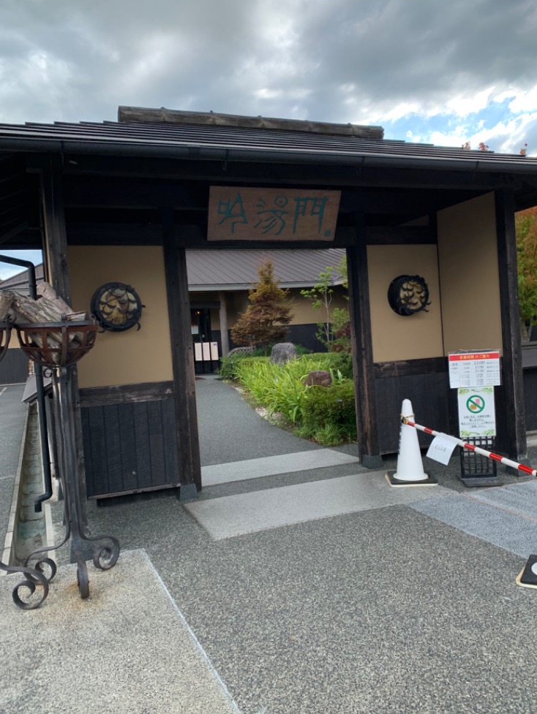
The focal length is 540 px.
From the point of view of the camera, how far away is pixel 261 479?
6.33 metres

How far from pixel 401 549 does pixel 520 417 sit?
9.03 feet

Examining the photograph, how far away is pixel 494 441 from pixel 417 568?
287cm

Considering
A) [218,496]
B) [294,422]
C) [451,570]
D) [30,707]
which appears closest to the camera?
[30,707]

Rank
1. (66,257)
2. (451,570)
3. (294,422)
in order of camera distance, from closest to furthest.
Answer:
(451,570), (66,257), (294,422)

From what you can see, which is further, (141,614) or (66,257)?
(66,257)

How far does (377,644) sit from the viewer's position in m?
2.78

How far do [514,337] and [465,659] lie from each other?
3.99m

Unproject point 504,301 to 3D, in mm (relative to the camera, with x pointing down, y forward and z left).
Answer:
(-605, 5827, -2564)

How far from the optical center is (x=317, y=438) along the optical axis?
336 inches

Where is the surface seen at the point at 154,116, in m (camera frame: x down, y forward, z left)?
(-2.89, 6.51, 1.37)

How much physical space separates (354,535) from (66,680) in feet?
7.82

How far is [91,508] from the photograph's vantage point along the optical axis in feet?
17.8

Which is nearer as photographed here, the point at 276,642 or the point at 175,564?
the point at 276,642

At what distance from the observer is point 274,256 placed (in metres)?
22.3

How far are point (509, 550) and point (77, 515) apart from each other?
3022mm

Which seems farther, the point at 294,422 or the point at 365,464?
the point at 294,422

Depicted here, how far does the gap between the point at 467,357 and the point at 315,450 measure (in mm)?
2927

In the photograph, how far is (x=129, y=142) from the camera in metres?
4.10

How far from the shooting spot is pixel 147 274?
17.9 ft

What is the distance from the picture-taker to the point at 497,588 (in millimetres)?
3312

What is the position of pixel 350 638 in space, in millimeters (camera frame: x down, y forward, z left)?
(1502, 2863, -439)

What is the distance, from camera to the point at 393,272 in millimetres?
6479
